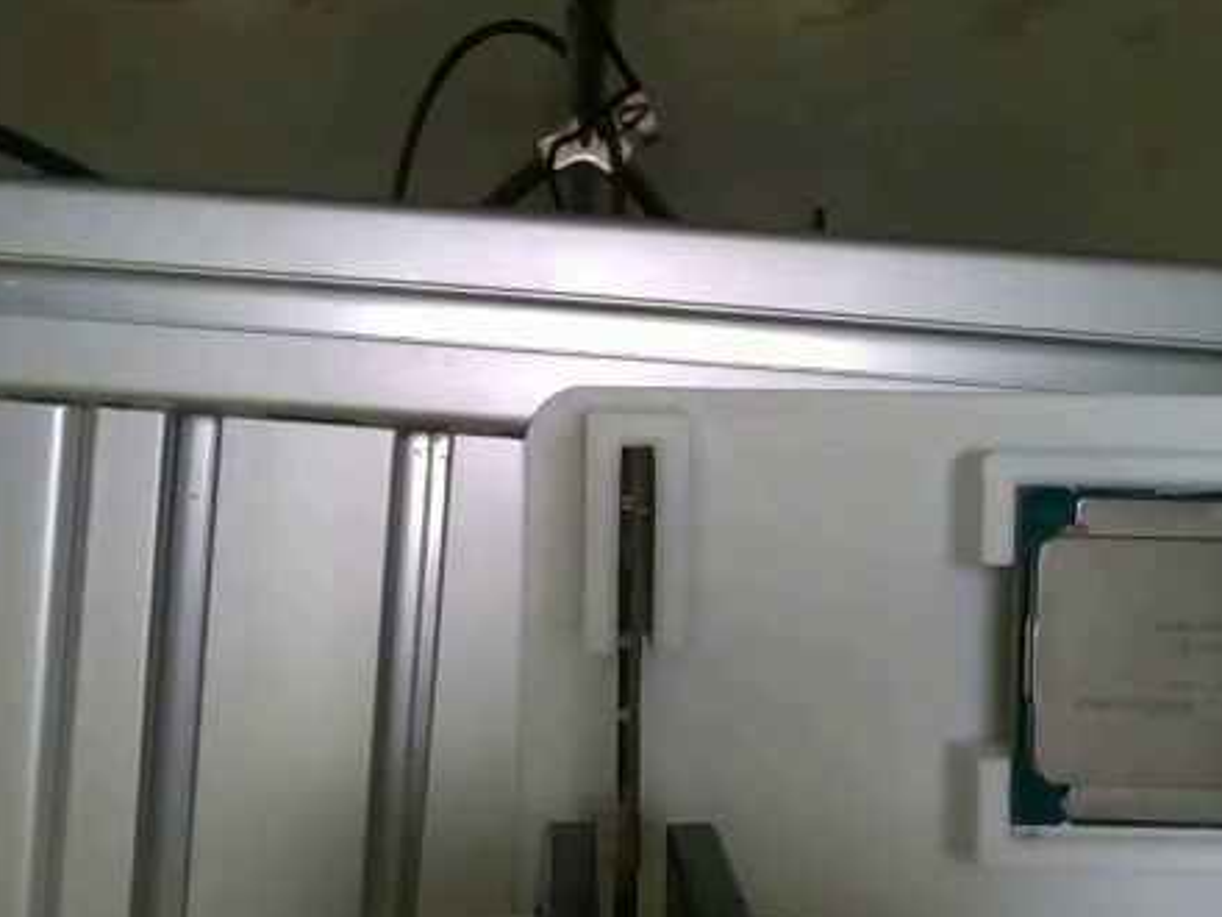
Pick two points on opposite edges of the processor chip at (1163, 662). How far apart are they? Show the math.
Physical size ≈ 5.1 cm
Opposite edges: (1161, 825), (1167, 494)
Size in the image = √((1167 - 1161)² + (825 - 494)²) = 331 px
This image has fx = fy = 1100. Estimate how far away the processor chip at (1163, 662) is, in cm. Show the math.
Depth = focal length × physical size / size in the image = 1100 × 5.1 / 331 = 16.9 cm
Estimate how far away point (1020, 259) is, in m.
0.19
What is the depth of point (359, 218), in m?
0.19
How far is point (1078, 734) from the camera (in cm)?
16.5
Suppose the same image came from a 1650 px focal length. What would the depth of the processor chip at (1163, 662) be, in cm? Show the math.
Depth = focal length × physical size / size in the image = 1650 × 5.1 / 331 = 25.4 cm
